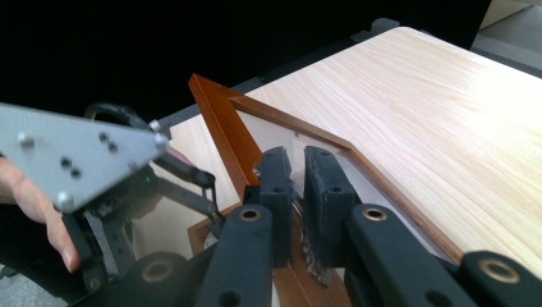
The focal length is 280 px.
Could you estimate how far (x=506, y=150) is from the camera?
0.33m

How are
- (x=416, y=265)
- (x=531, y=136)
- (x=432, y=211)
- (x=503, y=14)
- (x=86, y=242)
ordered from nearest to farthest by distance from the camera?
(x=416, y=265) → (x=86, y=242) → (x=432, y=211) → (x=531, y=136) → (x=503, y=14)

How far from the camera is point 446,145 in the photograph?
1.150 ft

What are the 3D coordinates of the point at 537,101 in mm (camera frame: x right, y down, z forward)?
(351, -68, 364)

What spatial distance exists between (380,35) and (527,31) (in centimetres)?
168.8

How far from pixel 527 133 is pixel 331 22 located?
0.90 m

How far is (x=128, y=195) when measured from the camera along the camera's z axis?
18.8cm

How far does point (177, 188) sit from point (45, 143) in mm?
87

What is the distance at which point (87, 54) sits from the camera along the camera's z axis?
2.591 ft

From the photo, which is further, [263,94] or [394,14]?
[394,14]

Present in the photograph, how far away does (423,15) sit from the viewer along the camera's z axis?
3.960ft

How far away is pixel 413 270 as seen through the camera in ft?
0.18

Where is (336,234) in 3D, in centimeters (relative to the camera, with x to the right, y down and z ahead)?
(1.9, 2.4, 8.1)

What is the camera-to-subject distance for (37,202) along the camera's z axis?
20.0cm

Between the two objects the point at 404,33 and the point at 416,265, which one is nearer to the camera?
the point at 416,265

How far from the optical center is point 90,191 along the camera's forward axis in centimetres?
13.7

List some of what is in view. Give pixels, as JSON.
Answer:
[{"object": "glass-paned wooden lid", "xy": [220, 124]}]

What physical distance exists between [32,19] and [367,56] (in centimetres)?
81.8
